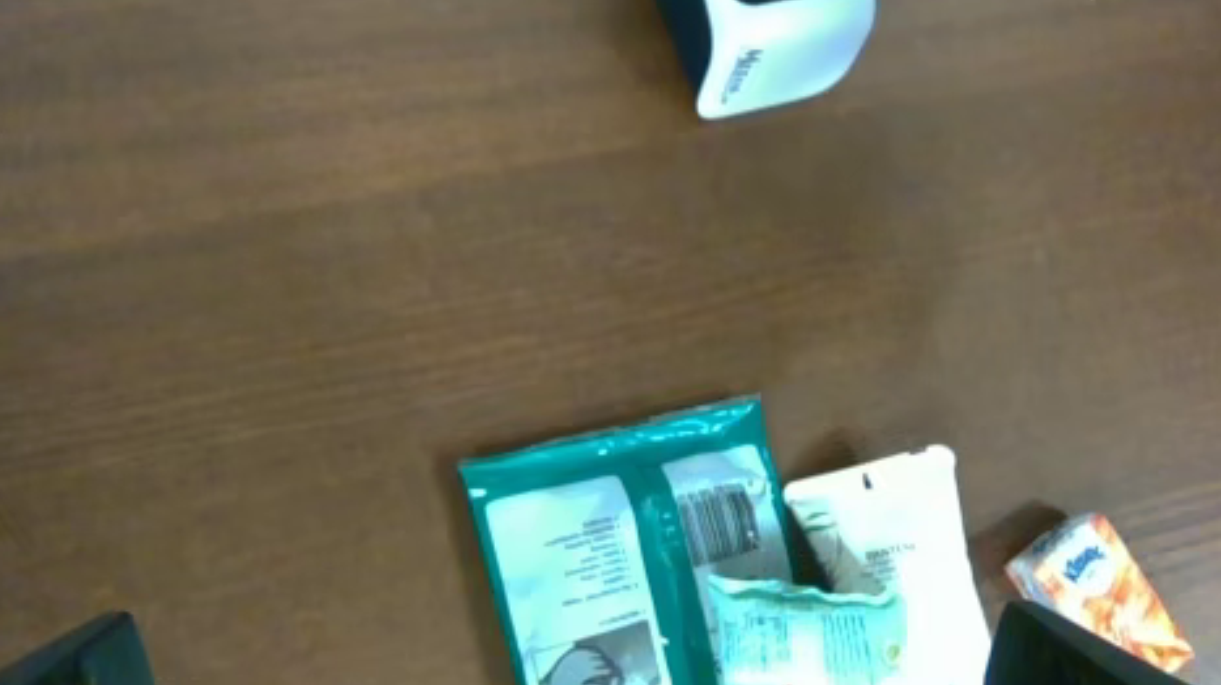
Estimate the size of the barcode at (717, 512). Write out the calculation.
True size ≈ 3.0 cm
Edges: (711, 489), (729, 557)
Size in pixels = √((729 - 711)² + (557 - 489)²) = 70 px
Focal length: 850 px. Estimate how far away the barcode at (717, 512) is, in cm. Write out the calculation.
Distance = focal length × true size / size in pixels = 850 × 3.0 / 70 = 36.4 cm
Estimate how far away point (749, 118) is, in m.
0.450
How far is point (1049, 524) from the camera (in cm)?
42.1
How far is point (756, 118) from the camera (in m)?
0.451
